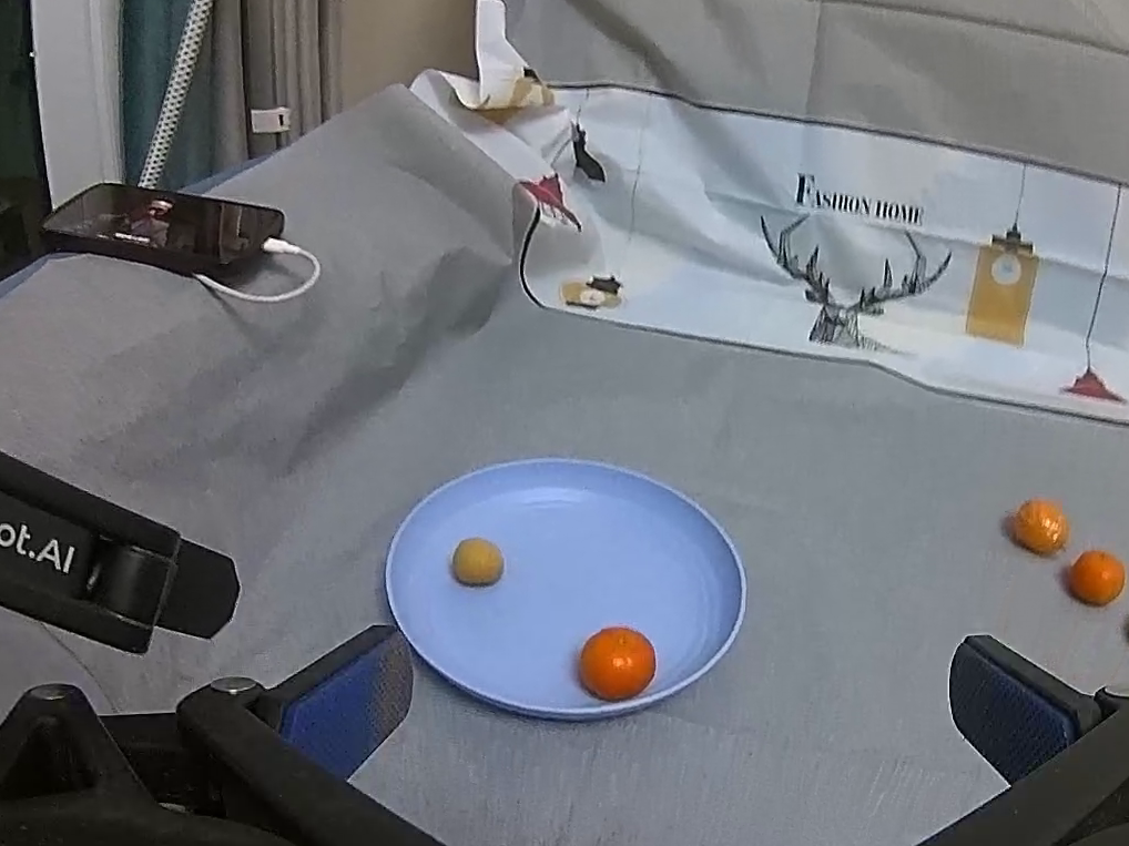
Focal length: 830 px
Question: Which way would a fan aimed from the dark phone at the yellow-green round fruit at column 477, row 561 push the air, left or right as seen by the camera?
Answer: right

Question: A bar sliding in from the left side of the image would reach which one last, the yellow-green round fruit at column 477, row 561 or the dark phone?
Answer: the yellow-green round fruit

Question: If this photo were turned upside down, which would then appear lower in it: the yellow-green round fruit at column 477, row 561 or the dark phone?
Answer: the dark phone

